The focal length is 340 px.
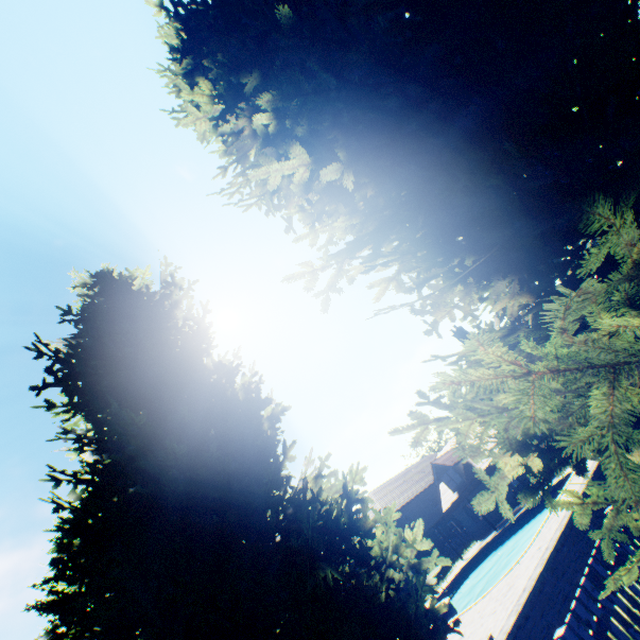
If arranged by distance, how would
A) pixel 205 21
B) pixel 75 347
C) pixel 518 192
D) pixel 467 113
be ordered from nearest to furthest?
1. pixel 518 192
2. pixel 467 113
3. pixel 205 21
4. pixel 75 347

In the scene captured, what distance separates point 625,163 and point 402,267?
2074 mm

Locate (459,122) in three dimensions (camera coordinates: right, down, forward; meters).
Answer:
(1.26, -1.79, 3.08)

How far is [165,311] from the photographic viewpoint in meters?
8.57

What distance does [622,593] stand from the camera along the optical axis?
3.58 meters

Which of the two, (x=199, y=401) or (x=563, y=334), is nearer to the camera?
(x=563, y=334)

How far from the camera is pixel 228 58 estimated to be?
13.4 ft

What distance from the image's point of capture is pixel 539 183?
2414 millimetres

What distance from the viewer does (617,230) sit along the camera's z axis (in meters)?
1.29

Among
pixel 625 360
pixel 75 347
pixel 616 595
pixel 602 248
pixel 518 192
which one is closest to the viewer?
pixel 602 248

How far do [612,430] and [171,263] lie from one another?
9822mm

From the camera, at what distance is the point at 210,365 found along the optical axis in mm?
6505

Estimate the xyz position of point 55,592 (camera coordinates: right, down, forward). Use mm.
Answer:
(-11897, 12271, 15264)

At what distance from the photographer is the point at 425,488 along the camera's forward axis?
144 feet

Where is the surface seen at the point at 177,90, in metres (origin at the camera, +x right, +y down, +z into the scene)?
(-2.43, -3.91, 5.74)

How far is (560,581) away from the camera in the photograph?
7.04m

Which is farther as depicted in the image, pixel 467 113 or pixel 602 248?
pixel 467 113

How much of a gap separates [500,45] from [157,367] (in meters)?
7.01

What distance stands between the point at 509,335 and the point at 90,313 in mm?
8151

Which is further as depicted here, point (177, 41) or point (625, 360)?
point (177, 41)

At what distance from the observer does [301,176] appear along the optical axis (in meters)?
3.25

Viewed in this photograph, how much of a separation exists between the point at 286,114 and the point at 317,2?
2.93 feet

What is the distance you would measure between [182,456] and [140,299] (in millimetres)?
4390
